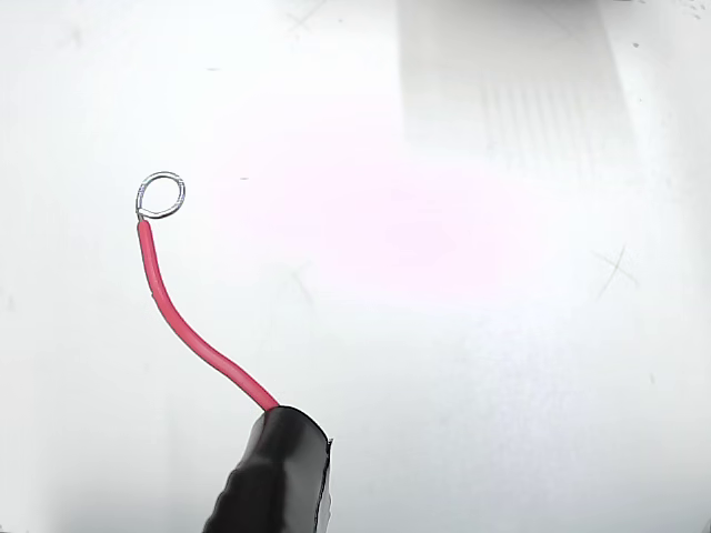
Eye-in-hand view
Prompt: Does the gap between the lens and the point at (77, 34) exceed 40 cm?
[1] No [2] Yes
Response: 1

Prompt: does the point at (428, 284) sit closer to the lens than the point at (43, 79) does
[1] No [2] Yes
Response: 2

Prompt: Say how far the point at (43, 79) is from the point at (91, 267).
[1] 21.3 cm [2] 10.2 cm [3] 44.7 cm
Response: 2

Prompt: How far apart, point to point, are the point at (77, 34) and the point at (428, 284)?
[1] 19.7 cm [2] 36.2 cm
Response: 1

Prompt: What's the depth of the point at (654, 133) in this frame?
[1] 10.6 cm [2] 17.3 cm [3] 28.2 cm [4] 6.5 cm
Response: 3

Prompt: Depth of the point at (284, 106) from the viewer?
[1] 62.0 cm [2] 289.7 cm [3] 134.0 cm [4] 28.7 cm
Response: 4

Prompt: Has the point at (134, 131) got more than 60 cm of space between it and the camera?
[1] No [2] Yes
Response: 1

